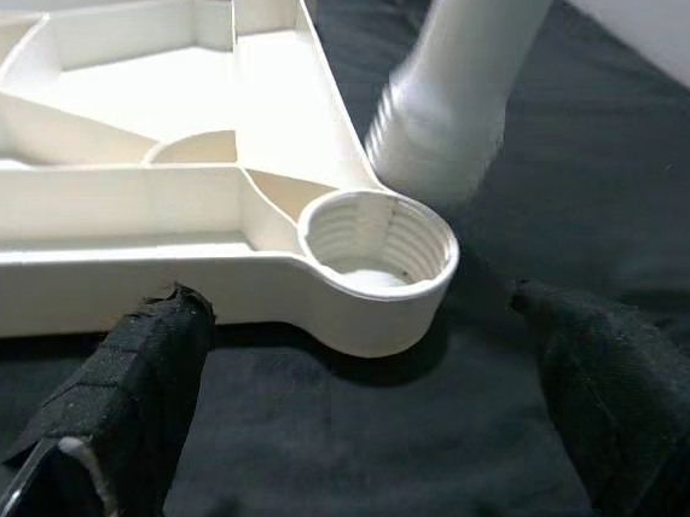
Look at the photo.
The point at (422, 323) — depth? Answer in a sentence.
I'd estimate 18.4 centimetres.
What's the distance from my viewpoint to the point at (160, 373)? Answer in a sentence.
It's roughly 7.3 centimetres from the lens.
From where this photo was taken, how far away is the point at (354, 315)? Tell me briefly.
Around 17.2 centimetres.
